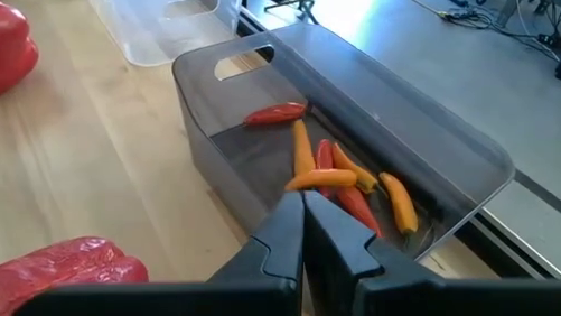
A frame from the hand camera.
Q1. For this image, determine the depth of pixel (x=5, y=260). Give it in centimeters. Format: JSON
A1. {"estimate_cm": 21.8}

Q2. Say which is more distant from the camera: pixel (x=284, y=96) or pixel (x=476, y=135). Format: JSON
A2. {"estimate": "pixel (x=284, y=96)"}

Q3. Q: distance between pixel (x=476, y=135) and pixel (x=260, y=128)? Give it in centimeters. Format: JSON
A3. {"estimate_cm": 16.9}

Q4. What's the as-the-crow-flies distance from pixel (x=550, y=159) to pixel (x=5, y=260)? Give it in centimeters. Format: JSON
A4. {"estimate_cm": 203.9}

